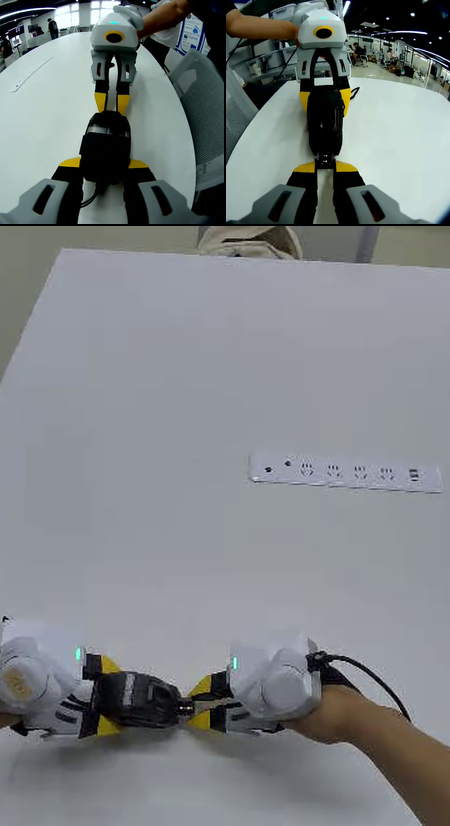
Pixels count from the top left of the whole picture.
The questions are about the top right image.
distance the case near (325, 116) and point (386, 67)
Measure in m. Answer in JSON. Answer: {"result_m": 5.306}
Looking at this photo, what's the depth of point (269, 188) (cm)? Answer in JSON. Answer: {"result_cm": 8.4}
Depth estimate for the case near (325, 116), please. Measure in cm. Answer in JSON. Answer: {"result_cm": 10.5}
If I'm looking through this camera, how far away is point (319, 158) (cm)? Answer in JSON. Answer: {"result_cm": 11.0}
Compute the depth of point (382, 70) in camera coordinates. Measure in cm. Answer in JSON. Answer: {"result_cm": 392.1}
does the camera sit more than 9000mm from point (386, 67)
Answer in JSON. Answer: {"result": false}
